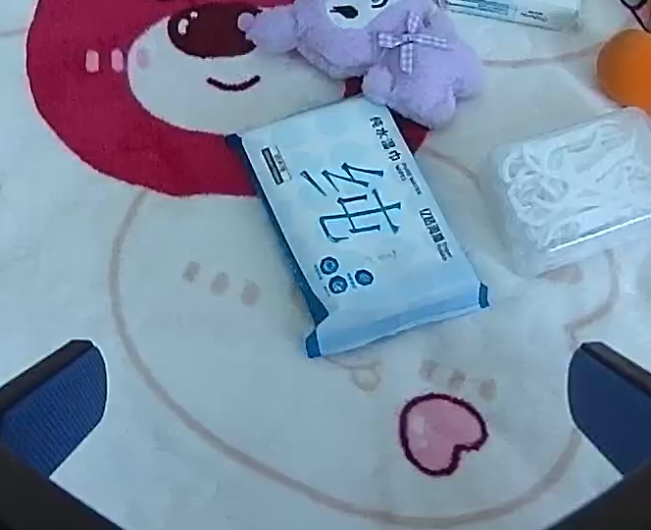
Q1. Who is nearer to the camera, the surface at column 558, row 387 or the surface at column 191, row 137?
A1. surface at column 558, row 387

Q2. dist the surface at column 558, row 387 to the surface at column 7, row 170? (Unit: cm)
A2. 29.3

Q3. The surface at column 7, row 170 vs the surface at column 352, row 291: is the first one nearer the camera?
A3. no

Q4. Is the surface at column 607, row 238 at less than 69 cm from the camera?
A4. yes

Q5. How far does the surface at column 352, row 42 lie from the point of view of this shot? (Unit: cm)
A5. 34.8

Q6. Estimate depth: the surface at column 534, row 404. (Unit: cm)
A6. 31.1

